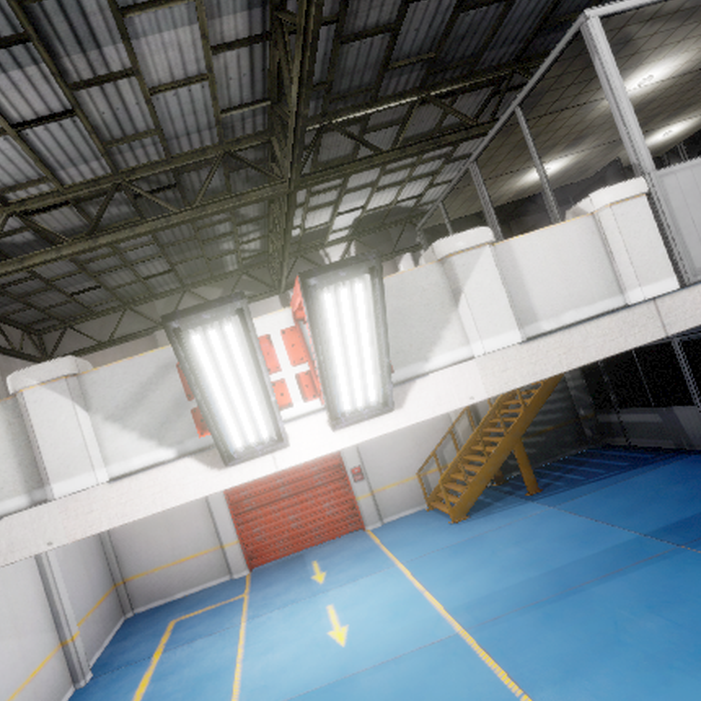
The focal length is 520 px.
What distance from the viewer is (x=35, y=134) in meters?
7.26

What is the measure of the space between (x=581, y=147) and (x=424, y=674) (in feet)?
30.4

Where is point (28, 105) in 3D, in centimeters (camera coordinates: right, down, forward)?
(-425, -321, 670)

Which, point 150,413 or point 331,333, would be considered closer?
point 331,333

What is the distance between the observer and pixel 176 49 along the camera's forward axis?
6831 mm

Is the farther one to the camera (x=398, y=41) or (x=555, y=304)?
(x=398, y=41)

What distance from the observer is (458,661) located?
25.0 ft

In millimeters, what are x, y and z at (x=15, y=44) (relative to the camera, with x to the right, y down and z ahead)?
(-3747, -3385, 5702)

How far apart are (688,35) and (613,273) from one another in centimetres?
381

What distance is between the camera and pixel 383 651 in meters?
8.50

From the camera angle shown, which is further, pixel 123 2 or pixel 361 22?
pixel 361 22

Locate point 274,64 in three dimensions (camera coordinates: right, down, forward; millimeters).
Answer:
(-1117, -4028, 7589)

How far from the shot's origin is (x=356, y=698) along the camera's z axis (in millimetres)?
7371

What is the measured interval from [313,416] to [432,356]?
128 cm

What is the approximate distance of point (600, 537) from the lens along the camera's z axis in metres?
10.6

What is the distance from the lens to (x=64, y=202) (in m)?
9.18

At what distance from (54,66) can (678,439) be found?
1608cm

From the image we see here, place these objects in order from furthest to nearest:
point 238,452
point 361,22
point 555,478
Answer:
1. point 555,478
2. point 361,22
3. point 238,452

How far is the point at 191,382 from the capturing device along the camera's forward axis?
3.80m

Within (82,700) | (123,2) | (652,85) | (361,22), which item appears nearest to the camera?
(123,2)

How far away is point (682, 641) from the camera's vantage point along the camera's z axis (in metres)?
6.71

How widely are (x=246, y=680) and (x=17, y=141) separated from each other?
9.42m

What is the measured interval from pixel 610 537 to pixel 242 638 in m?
7.79
